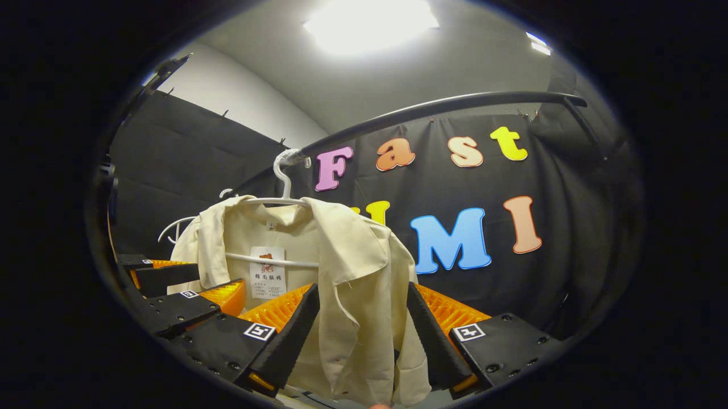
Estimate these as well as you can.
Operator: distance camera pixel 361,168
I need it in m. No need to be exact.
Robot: 1.0
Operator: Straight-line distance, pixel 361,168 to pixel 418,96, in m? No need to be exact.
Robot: 1.8
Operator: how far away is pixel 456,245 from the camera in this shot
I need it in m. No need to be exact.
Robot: 0.7
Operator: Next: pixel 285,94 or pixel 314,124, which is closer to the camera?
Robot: pixel 285,94
